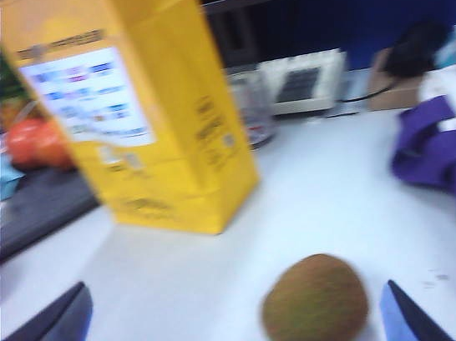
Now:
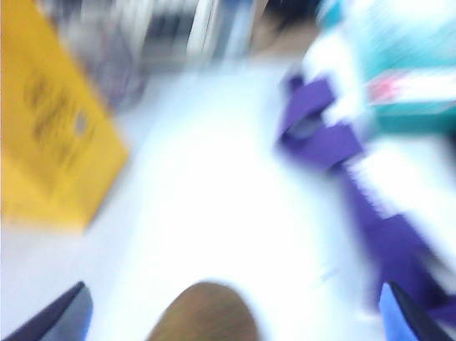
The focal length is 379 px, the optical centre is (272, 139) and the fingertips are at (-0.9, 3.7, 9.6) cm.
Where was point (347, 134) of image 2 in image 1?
out of view
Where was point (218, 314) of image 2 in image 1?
[331, 272]
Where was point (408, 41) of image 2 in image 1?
out of view
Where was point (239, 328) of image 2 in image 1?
[348, 287]
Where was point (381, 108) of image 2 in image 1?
out of view
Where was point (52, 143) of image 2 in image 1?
[208, 147]
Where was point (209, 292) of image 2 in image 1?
[325, 259]
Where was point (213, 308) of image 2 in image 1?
[327, 267]
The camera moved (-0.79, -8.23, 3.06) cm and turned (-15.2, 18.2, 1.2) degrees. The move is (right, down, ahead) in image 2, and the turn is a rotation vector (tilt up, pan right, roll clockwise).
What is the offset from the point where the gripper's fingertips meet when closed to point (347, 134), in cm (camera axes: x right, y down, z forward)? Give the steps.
Match in image 1: out of view, so can't triangulate
Estimated depth ≈ 28.8 cm
Right of the camera = (x - centre x) * depth / focal length = (347 - 272) * 28.8 / 379 = 5.7 cm
Down from the camera = (y - centre y) * depth / focal length = (134 - 139) * 28.8 / 379 = -0.4 cm
Offset = (right, down, depth) - fingertips = (5.7, -0.4, 28.8) - (-0.9, 3.7, 9.6) = (6.6, -4.1, 19.2) cm
Between the fingers? no
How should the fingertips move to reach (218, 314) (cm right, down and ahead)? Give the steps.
Match in image 1: (331, 272)
Lens distortion: small
With the camera's turn undone = (331, 272) rotated by (15.2, -18.2, -1.2) degrees = (211, 166)
Disparity in y = 166 - 314 = -148 px
Pixels from centre = 166 - 139 = 27 px
Depth = (focal length * move down - pixels from centre * move ahead) / disparity = (379 * (-8.23) - 27 * 3.06) / (-148) = (-3119.17 - 82.62) / (-148) = -3201.79 / (-148) = 21.6 cm
Right of the camera = (x - centre x) * depth / focal length = (218 - 272) * 21.6 / 379 = -3.1 cm
Down from the camera = (y - centre y) * depth / focal length = (314 - 139) * 21.6 / 379 = 10.0 cm
Offset = (right, down, depth) - fingertips = (-3.1, 10.0, 21.6) - (-0.9, 3.7, 9.6) = (-2.2, 6.3, 12.0) cm
Between the fingers? no
